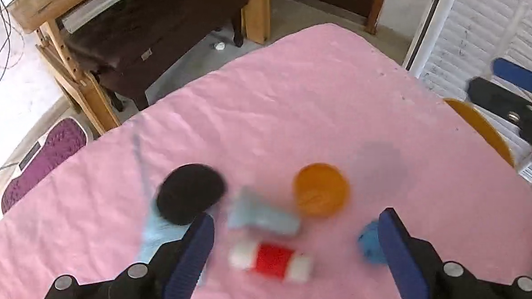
Which direction should a lid resting on the orange cup be shifted in the image to cover the black disc instead, left or right?
1) left
2) right
1)
If you stuck a marker halfway between the orange cup and the black disc, which side of the marker would the orange cup be on, left or right?
1) left
2) right
2)
